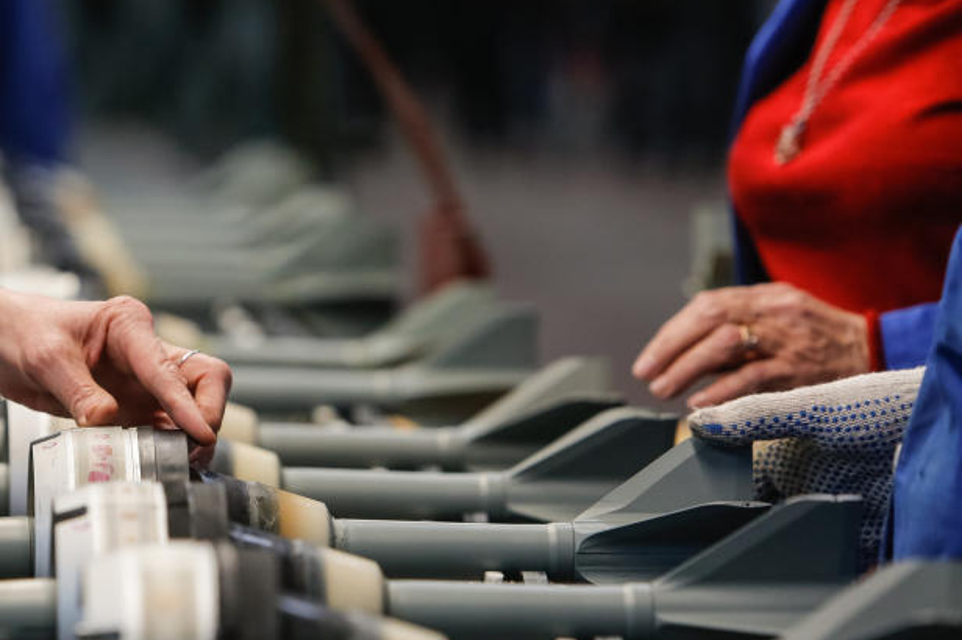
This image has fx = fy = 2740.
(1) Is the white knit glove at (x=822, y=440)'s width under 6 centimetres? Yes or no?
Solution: No
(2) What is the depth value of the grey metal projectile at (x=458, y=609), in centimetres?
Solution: Around 130.9 centimetres
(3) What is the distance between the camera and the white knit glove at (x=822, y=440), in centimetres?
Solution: Around 143.7 centimetres
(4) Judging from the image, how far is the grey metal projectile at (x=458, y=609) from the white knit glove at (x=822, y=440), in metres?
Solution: Around 0.253 metres
